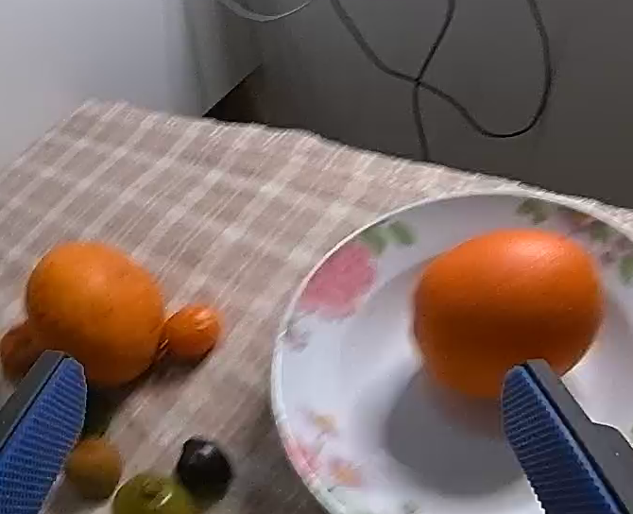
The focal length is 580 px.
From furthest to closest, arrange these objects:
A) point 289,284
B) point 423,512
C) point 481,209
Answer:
point 289,284
point 481,209
point 423,512

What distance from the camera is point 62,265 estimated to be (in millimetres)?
256

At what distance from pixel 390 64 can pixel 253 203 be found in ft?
1.142

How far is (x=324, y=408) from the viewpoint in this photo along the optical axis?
22.9cm

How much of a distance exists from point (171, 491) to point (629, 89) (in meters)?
0.540

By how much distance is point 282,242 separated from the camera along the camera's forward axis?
1.091 ft

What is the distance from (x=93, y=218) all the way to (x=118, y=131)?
0.350 ft

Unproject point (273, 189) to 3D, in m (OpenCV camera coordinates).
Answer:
(-0.027, -0.043, 0.365)

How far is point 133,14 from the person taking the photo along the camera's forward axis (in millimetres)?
556

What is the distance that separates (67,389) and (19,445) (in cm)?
2.1

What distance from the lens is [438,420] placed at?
23.4cm

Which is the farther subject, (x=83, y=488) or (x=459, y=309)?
(x=83, y=488)

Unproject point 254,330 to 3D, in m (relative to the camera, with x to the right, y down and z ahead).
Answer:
(-0.031, 0.037, 0.294)

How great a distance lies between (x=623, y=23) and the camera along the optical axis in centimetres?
46.3

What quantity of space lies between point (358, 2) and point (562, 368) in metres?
0.504

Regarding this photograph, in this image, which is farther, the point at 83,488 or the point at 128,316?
the point at 128,316

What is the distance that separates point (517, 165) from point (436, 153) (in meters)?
0.103

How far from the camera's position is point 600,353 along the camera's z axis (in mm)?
231

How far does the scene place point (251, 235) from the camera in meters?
0.341

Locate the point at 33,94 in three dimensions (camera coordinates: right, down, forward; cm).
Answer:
(-26.5, -14.8, 48.5)

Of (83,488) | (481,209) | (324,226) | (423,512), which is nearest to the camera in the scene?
(423,512)

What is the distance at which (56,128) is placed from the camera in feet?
1.585

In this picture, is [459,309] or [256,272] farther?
[256,272]
